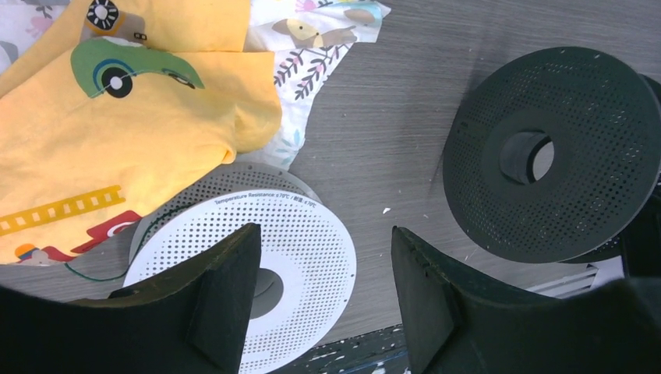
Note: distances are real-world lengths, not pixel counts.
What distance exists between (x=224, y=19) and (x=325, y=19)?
0.083m

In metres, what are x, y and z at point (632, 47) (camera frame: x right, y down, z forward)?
(0.435, -0.204, 0.480)

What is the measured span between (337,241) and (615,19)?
48.4 centimetres

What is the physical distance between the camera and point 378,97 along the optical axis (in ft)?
1.139

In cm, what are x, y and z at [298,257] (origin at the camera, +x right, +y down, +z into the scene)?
(-2.8, 6.0, 29.6)

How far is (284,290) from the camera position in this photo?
0.304 meters

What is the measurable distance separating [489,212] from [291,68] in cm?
23.9

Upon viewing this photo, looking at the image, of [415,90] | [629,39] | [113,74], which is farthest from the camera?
[629,39]

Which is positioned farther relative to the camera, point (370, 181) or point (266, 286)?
point (370, 181)

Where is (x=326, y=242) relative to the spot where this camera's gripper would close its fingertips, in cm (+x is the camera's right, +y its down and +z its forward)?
(-0.1, 3.0, 15.3)

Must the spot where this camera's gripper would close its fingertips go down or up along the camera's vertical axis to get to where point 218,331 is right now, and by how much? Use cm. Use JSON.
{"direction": "down", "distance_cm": 2.1}

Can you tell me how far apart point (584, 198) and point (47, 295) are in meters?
0.456

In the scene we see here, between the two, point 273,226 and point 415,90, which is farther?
point 415,90

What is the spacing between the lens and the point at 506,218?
32.4cm

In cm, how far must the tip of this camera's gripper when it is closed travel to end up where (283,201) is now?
12.5

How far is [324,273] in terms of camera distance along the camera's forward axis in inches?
12.43

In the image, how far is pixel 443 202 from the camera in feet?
1.450

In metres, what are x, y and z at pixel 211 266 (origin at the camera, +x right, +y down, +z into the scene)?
(-0.033, 0.021, 0.092)

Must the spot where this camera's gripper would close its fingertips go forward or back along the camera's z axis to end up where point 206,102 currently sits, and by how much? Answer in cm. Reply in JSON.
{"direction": "forward", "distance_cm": 6.7}

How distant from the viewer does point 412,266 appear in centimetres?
10.7

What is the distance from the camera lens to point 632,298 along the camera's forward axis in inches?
1.35

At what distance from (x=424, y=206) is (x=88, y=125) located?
14.03 inches

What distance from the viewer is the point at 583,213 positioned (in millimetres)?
266

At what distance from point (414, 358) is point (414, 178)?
315 mm

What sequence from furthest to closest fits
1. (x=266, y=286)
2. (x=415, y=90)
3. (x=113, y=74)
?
(x=415, y=90), (x=266, y=286), (x=113, y=74)

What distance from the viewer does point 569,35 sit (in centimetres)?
42.3
